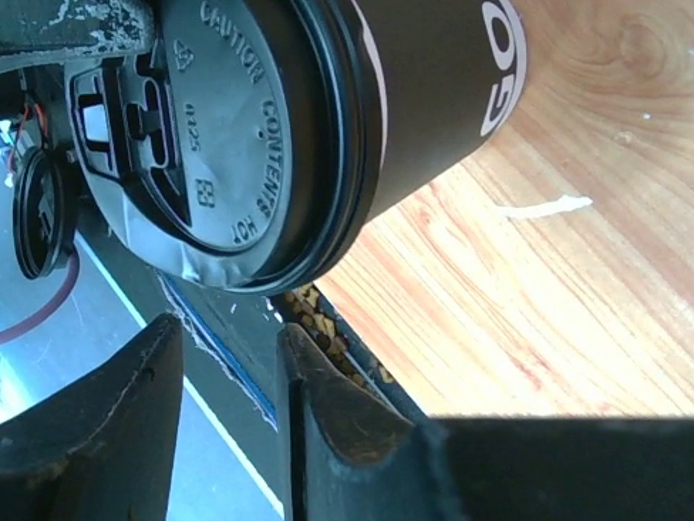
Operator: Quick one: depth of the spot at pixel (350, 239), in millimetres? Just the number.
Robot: 131
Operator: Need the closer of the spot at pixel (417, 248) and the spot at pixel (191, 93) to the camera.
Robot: spot at pixel (191, 93)
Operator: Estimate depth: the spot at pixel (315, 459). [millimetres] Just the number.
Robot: 69
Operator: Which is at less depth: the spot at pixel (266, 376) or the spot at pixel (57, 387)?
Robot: spot at pixel (266, 376)
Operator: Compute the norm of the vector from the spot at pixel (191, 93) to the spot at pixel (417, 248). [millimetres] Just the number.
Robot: 145
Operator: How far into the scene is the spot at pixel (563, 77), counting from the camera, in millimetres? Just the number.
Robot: 199
